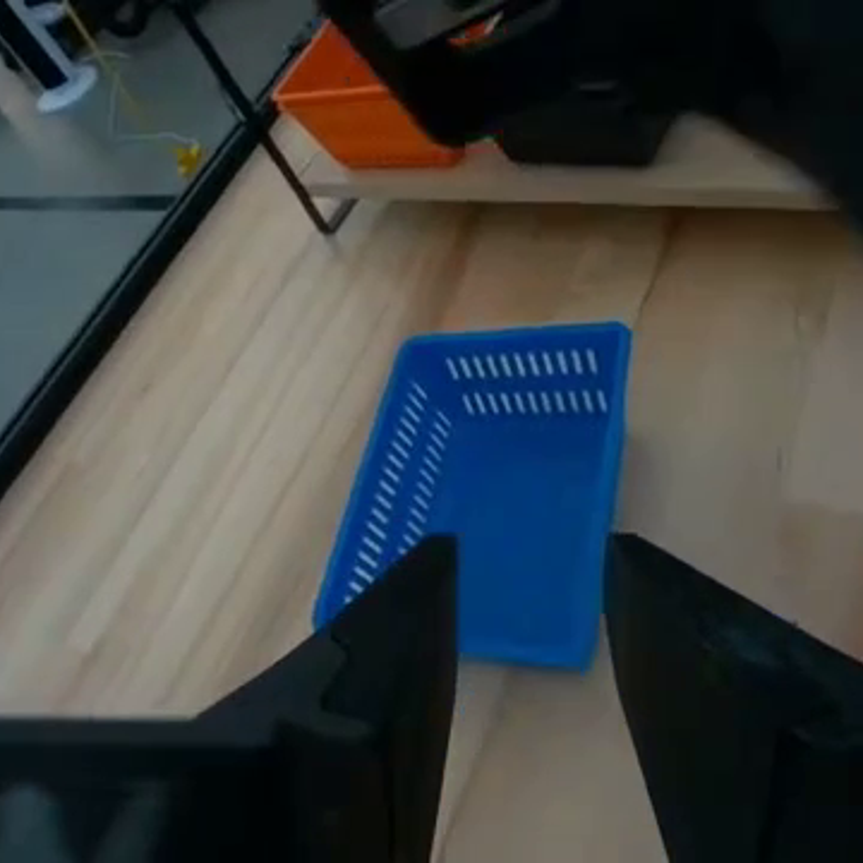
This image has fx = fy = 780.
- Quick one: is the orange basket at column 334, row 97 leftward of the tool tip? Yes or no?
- Yes
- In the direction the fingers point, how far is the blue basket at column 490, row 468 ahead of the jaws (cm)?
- 26.8 centimeters
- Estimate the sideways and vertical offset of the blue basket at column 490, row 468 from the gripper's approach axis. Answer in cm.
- Left by 0.1 centimeters, then down by 9.3 centimeters
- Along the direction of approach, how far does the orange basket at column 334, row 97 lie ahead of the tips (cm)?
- 38.7 centimeters
